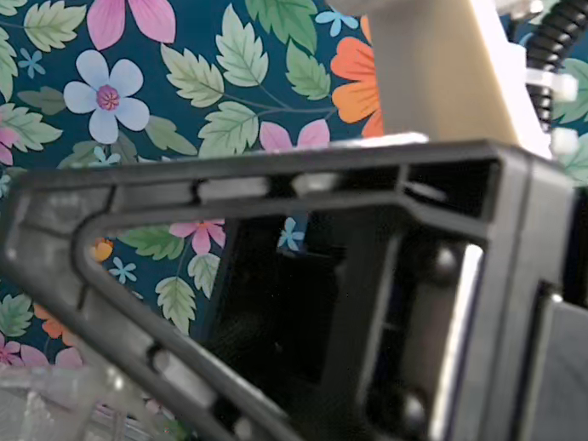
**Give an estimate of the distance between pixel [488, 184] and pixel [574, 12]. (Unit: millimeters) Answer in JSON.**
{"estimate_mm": 57}

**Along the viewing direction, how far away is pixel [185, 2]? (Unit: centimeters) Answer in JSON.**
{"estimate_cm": 46.4}

